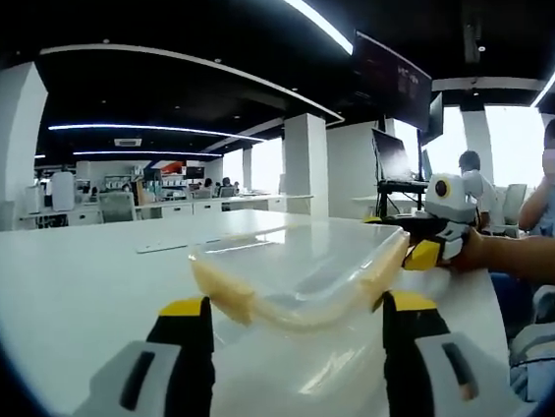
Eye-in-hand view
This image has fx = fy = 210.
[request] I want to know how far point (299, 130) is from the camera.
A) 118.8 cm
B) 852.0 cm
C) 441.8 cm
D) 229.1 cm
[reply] C
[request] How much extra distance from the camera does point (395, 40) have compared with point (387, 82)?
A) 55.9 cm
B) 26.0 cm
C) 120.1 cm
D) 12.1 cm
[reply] C
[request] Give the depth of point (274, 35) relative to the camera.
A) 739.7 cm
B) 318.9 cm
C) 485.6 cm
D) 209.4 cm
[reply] D
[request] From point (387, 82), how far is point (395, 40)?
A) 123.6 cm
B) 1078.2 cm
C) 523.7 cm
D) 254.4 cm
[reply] D
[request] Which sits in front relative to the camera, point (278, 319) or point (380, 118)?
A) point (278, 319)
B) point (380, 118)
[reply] A
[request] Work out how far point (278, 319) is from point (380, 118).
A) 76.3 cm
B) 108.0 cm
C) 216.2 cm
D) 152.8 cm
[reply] B
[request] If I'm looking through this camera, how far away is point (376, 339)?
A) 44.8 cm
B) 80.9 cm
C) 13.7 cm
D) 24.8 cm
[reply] C
